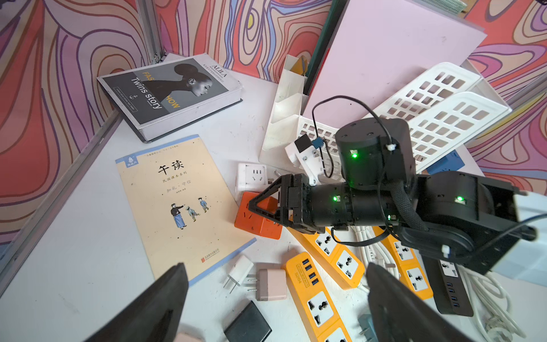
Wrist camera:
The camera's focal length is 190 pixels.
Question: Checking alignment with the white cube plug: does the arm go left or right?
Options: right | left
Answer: left

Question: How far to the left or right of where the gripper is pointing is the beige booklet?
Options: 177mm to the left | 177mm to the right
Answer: 177mm to the left

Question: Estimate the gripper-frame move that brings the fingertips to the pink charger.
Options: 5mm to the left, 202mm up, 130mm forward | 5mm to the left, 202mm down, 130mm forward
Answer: 5mm to the left, 202mm down, 130mm forward

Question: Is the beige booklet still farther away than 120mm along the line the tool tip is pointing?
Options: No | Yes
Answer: Yes

